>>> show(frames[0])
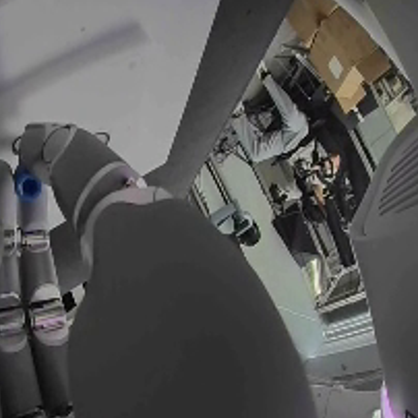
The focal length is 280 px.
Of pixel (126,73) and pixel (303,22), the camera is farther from pixel (303,22).
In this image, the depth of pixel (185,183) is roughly 0.42 m.
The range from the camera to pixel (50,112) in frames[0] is 0.12 m.
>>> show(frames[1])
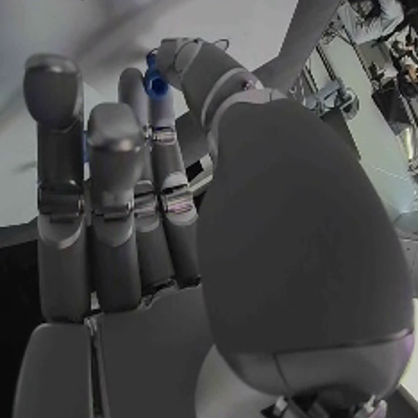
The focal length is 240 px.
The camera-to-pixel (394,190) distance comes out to 3.12 m.
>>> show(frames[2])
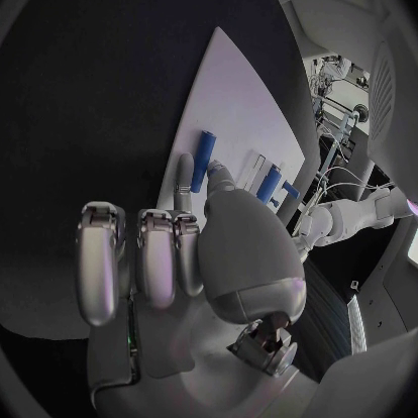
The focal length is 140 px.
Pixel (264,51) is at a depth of 0.11 m.
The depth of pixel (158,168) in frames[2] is 0.12 m.
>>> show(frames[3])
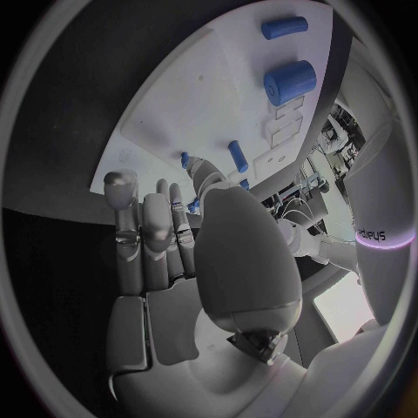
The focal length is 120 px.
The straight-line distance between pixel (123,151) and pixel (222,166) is 0.17 m.
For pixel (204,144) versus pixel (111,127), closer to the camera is pixel (111,127).
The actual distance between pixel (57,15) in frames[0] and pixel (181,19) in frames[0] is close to 0.07 m.
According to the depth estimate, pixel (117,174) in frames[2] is 0.10 m from the camera.
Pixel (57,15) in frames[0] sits 0.09 m from the camera.
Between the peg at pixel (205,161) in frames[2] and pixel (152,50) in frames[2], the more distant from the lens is the peg at pixel (205,161) in frames[2].
